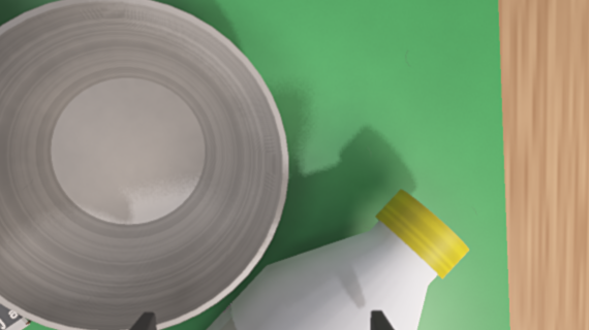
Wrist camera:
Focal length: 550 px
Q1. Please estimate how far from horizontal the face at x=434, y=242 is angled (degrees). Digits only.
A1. 10

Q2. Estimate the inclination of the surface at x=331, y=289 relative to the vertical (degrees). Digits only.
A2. 35

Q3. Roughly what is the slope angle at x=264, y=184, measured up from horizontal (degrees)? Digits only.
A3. 61

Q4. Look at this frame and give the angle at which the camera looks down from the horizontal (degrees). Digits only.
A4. 74

